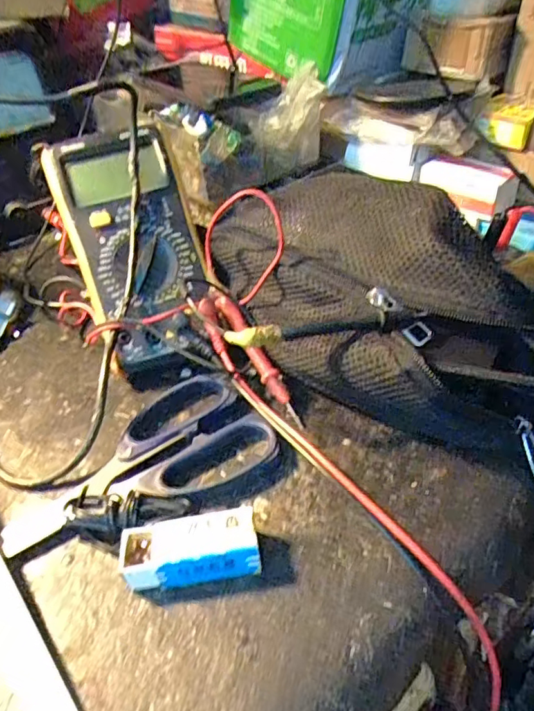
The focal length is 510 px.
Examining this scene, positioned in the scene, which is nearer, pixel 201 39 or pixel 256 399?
pixel 256 399

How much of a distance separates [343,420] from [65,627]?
176 mm

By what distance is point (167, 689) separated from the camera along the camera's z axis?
0.202 metres

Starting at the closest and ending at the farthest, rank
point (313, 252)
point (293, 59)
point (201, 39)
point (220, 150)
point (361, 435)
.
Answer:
point (361, 435), point (313, 252), point (220, 150), point (293, 59), point (201, 39)

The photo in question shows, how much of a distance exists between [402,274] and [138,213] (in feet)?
0.591

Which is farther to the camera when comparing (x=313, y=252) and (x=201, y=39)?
(x=201, y=39)

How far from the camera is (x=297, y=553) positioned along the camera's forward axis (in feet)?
0.796

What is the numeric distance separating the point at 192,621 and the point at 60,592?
6.6cm

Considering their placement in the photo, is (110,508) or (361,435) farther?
(361,435)

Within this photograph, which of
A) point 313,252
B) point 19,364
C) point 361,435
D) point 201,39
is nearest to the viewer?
point 361,435

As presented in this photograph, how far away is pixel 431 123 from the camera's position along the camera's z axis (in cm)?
40.0

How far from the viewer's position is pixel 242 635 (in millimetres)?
216

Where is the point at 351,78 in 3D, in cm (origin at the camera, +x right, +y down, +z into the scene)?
(8.0, -26.3, 48.8)

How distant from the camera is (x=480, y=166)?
0.424 m

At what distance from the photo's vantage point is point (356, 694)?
0.203 m

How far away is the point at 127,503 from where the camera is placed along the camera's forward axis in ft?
0.820

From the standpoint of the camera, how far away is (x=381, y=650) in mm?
213

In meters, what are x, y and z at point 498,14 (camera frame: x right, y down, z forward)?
(0.188, -0.277, 0.417)

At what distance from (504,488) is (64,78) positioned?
54.7 centimetres

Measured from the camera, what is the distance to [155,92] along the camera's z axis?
508 mm

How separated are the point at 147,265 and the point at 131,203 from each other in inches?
1.72

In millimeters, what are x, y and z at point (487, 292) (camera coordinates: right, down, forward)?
(109, -31, 254)

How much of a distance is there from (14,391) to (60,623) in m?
0.174
